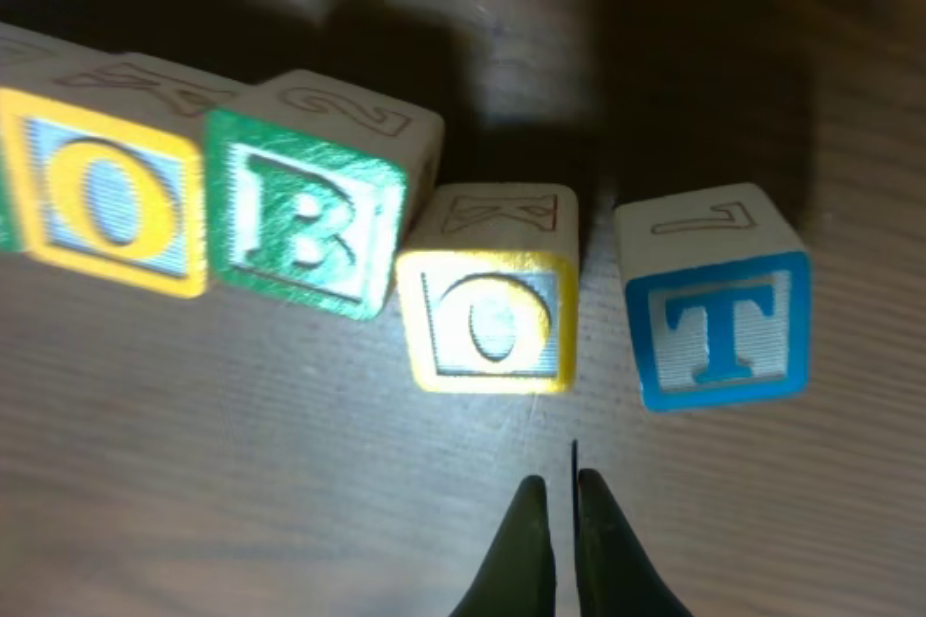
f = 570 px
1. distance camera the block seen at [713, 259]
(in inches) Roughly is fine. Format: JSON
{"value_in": 4}
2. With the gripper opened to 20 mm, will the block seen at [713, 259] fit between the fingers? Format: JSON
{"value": false}
